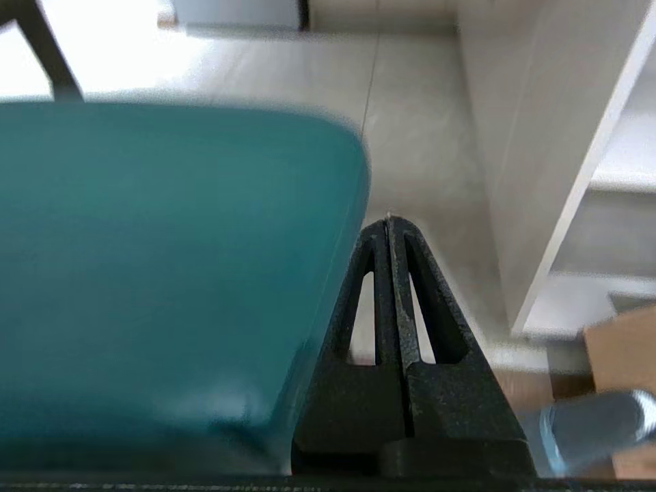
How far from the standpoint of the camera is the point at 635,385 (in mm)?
656

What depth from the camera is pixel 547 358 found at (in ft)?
2.940

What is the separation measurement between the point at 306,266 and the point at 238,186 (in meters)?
0.086

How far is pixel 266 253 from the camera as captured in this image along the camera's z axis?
27.6 cm

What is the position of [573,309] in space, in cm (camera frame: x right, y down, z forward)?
(48.4, 12.5, 83.5)

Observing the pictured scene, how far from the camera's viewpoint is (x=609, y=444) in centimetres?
61.2

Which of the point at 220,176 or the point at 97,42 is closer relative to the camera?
the point at 220,176

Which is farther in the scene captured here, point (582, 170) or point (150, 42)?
point (150, 42)

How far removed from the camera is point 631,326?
2.359 ft

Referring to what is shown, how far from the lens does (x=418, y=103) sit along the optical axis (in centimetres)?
167.6

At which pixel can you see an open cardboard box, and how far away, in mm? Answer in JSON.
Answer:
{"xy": [644, 349], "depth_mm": 677}

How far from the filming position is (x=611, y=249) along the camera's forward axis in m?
0.954

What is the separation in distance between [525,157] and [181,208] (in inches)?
29.85

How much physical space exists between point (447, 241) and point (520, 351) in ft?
1.166

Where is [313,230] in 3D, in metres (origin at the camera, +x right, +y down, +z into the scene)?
(-0.008, -0.010, 0.290)

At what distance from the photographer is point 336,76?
6.189 ft

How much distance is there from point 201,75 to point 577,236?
5.529 ft

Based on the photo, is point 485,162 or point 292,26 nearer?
point 485,162
